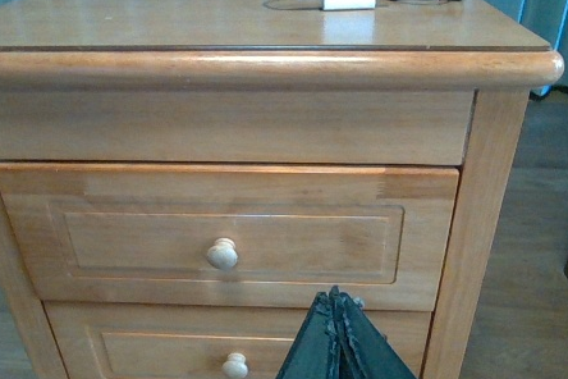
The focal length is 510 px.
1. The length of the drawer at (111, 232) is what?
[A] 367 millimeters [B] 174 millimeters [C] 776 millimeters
A
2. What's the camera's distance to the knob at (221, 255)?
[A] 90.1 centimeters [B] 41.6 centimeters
B
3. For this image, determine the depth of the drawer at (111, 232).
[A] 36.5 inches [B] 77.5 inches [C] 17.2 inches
C
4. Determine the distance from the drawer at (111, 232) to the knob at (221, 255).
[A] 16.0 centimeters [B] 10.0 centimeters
B
